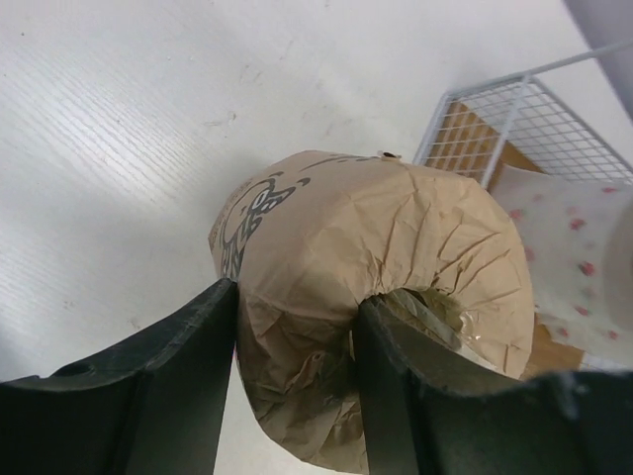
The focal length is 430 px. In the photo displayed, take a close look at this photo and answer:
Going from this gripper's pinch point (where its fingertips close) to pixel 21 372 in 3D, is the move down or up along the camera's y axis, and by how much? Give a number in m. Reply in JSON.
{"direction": "down", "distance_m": 0.064}

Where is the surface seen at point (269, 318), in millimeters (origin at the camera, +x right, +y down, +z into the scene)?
(-13, 23, 121)

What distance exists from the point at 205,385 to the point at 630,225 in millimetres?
302

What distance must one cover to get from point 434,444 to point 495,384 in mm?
17

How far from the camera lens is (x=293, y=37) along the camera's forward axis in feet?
1.009

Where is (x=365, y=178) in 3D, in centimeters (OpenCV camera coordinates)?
(1.5, -1.8, 13.4)

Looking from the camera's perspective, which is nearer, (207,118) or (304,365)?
(304,365)

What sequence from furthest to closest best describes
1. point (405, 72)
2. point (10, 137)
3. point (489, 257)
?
1. point (405, 72)
2. point (10, 137)
3. point (489, 257)

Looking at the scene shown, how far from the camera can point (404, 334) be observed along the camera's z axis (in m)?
0.096

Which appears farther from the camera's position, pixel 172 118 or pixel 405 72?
pixel 405 72

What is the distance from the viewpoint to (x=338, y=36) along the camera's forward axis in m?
0.323

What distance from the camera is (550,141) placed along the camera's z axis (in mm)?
409

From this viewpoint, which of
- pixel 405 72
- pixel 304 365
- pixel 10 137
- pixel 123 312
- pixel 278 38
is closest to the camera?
pixel 304 365

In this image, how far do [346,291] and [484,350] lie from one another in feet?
0.201

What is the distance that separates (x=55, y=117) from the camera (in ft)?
0.820

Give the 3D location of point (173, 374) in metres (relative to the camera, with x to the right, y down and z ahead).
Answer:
(-0.027, 0.026, 0.080)

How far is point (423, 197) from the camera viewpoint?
0.439ft

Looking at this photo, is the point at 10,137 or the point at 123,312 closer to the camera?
the point at 10,137

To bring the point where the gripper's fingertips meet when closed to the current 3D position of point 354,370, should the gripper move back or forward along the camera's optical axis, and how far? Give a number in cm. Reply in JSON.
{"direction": "back", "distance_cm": 2.0}

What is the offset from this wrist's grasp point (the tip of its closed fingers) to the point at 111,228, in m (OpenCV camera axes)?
(-0.123, -0.025, 0.120)

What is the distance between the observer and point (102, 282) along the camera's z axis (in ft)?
0.886

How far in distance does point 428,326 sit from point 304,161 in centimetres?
7.6

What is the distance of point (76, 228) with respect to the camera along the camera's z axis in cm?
26.1

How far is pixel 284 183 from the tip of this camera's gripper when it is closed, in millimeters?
39

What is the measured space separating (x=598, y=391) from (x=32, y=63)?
11.88 inches

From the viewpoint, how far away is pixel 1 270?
0.806ft
